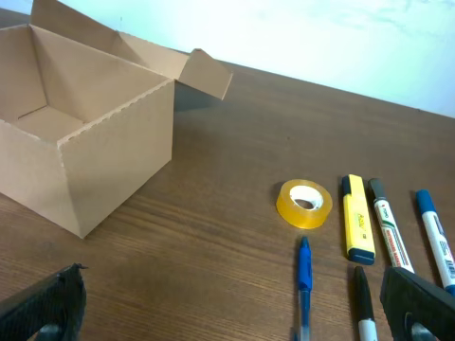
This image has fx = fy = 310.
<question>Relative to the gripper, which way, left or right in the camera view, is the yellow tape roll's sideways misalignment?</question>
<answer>Right</answer>
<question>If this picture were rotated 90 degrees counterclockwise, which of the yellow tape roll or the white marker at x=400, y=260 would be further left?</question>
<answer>The yellow tape roll</answer>
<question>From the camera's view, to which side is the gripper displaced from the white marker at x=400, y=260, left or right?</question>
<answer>Left</answer>
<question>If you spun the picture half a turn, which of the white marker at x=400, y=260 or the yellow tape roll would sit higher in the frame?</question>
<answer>The white marker</answer>
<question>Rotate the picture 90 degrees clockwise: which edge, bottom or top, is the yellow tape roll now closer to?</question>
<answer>Bottom</answer>
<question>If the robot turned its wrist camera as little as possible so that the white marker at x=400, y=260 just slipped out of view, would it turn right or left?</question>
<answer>Left</answer>
